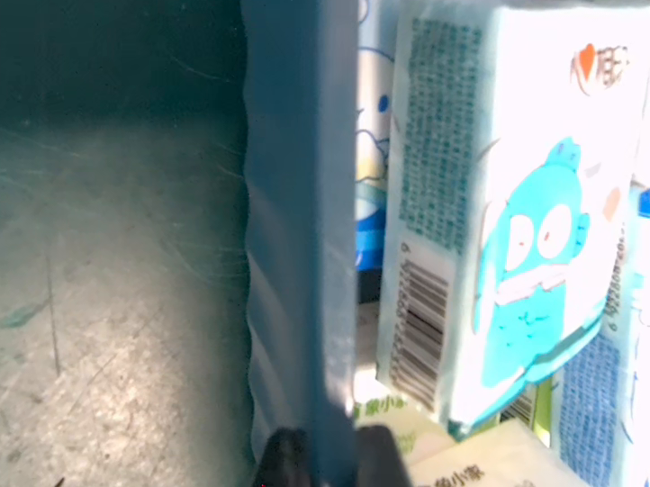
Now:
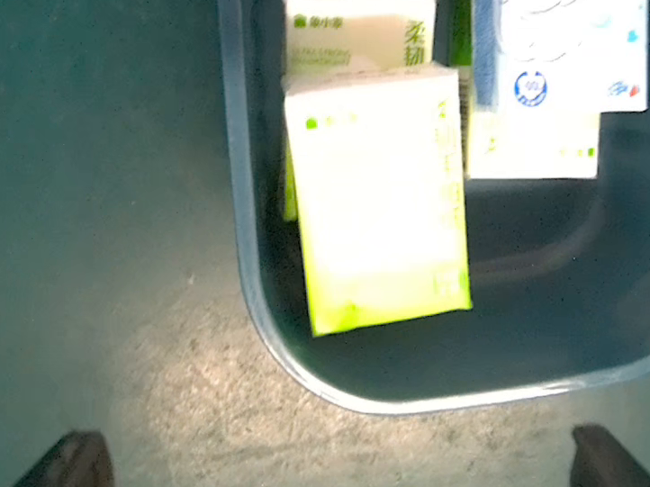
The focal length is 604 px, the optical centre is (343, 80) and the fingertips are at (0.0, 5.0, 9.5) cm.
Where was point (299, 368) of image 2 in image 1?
out of view
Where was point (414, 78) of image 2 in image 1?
out of view
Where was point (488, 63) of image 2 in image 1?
[604, 440]
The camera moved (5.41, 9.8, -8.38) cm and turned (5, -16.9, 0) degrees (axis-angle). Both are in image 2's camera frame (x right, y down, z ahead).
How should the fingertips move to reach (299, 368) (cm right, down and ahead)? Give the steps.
Match in image 1: out of view, so can't triangulate
Depth by eye ≈ 17.7 cm
Right of the camera ≈ -1.3 cm
Down from the camera ≈ 7.9 cm
Offset = (right, down, depth) - fingertips = (-1.3, 7.9, 17.7) - (0.0, 5.0, 9.5) = (-1.3, 2.9, 8.2) cm
Is that point where the fingertips would close? no
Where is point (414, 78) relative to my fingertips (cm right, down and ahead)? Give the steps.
Match in image 1: out of view, so can't triangulate
Depth by eye ≈ 18.9 cm
Right of the camera = (x - centre x) · depth / focal length = (414 - 343) · 18.9 / 604 = 2.2 cm
Down from the camera = (y - centre y) · depth / focal length = (78 - 80) · 18.9 / 604 = -0.1 cm
Offset = (right, down, depth) - fingertips = (2.2, -0.1, 18.9) - (0.0, 5.0, 9.5) = (2.2, -5.1, 9.4) cm
Is that point where the fingertips would close? no
